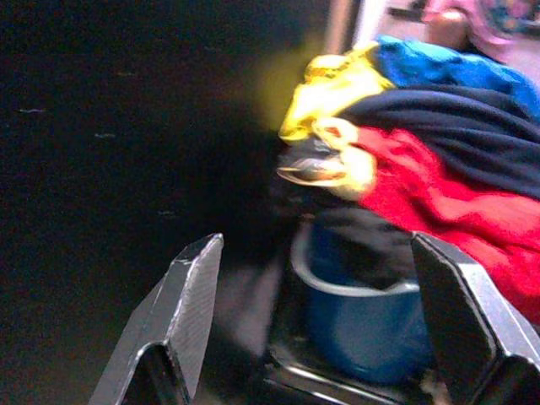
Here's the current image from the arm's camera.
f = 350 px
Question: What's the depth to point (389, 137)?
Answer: 423mm.

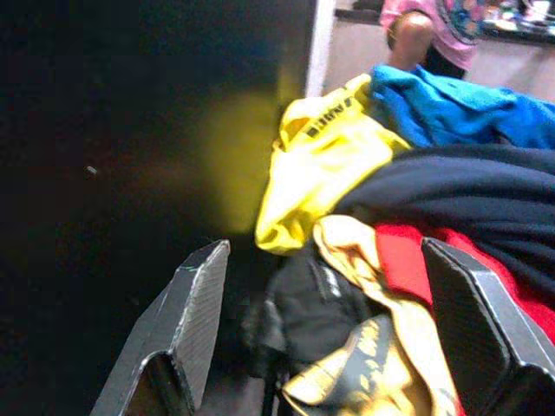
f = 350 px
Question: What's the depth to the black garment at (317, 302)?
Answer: 253mm.

